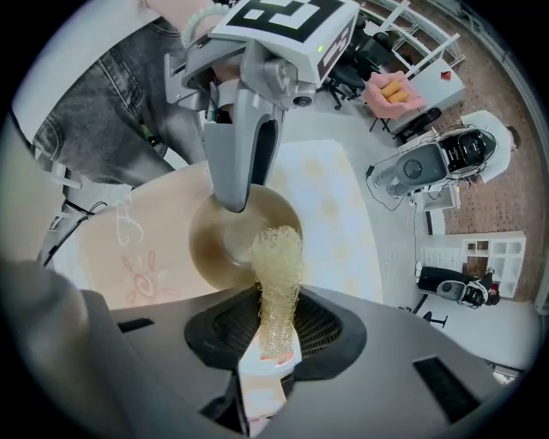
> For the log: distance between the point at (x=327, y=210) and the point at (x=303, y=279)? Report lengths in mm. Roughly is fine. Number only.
119
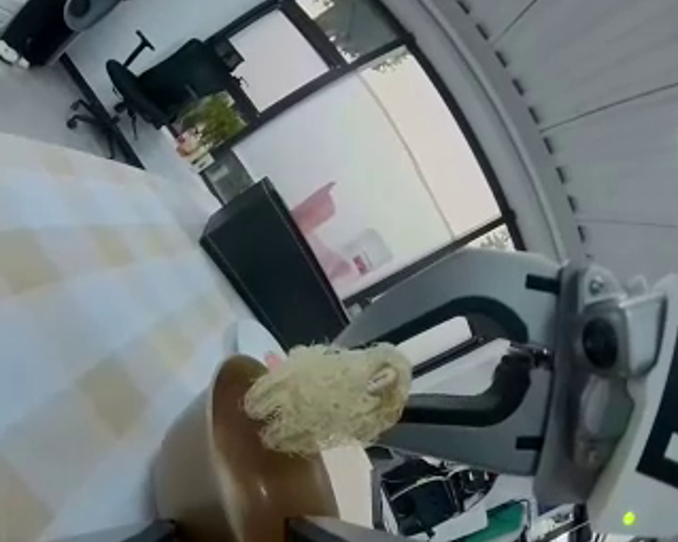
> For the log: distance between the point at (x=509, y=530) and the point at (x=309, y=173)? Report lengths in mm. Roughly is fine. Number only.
3806
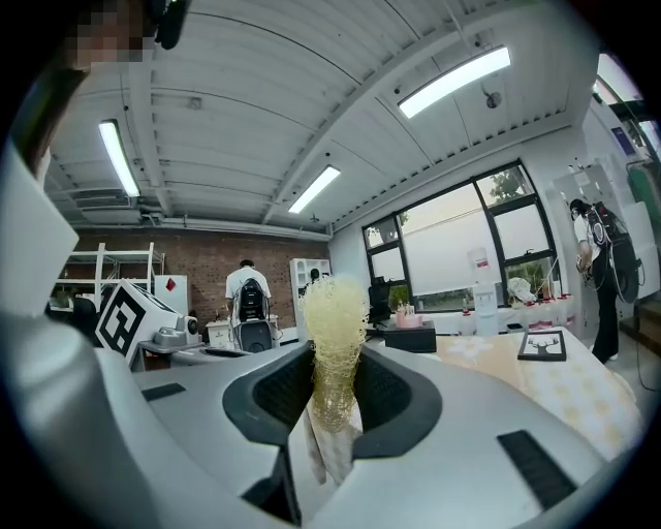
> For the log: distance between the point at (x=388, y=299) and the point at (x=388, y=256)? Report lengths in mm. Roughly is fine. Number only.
998
